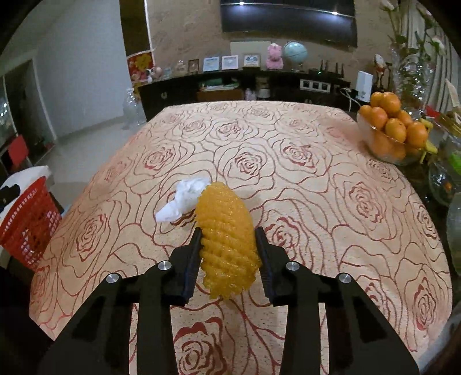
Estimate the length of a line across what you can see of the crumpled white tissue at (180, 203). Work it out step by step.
True size ≈ 6.9 cm
Opposite edges: (167, 222), (200, 177)
Size in the image = √((200 − 167)² + (222 − 177)²) = 56 px
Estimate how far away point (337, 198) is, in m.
0.210
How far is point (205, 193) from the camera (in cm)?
13.8
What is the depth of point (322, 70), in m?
1.046
